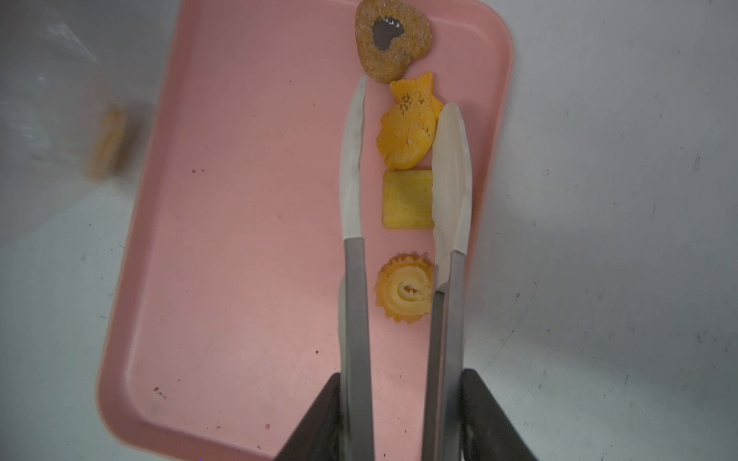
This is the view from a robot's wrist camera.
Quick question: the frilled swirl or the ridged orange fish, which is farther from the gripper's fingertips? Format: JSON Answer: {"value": "ridged orange fish"}
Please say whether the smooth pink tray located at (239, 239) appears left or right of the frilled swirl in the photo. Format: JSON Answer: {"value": "left"}
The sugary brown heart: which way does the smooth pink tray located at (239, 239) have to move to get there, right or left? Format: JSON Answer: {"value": "right"}
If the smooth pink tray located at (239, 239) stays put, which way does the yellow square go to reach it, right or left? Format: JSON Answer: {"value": "left"}
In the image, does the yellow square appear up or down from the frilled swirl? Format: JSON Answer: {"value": "up"}
